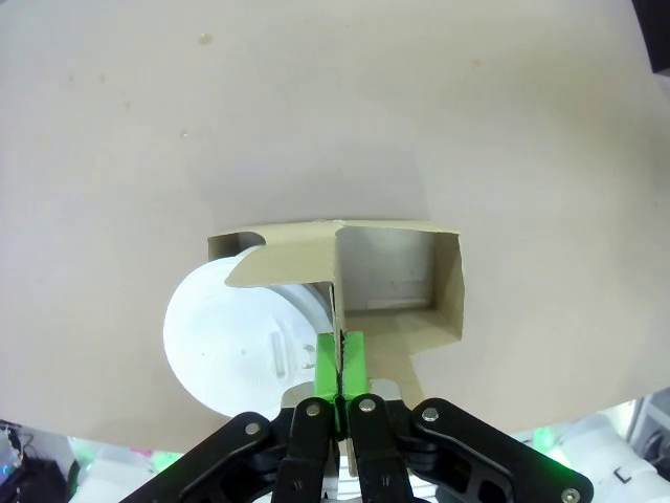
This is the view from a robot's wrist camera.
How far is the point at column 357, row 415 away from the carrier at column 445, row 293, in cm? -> 24.3 centimetres
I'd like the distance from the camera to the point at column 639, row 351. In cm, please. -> 37.9 centimetres
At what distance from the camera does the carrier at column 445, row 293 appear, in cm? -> 33.3 centimetres
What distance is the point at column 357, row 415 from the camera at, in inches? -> 4.3 inches
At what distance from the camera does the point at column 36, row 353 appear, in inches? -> 14.1 inches
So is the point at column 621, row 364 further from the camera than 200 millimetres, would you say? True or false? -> True
